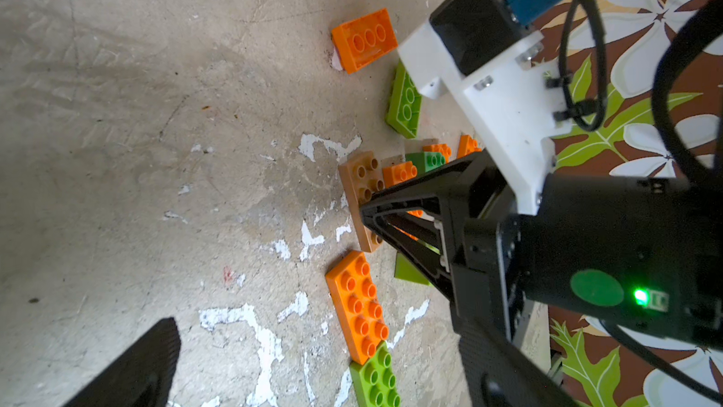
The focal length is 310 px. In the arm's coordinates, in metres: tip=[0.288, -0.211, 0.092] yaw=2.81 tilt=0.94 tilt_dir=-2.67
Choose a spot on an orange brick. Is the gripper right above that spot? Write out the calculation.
Orange brick: pixel (350, 285)
Going straight down, the gripper lands at: (213, 289)
Error right in the image ≈ 0.090 m
Error up in the image ≈ -0.010 m
Image right, in the arm's axes = (cos(yaw), sin(yaw)) = (cos(2.81), sin(2.81)) = (-0.946, 0.326)
Image up, in the arm's axes = (-sin(yaw), cos(yaw)) = (-0.326, -0.946)
Move = error right · image right + error up · image up = 0.090 · (-0.946, 0.326) + (-0.010) · (-0.326, -0.946) = (-0.082, 0.039) m
Target = tip + move = (0.288, -0.211) + (-0.082, 0.039) = (0.206, -0.172) m
Length of the move = √((-0.082)² + 0.039²) = 0.091 m
Lined up (within 0.02 m)? 0.091 ≥ 0.02, so no
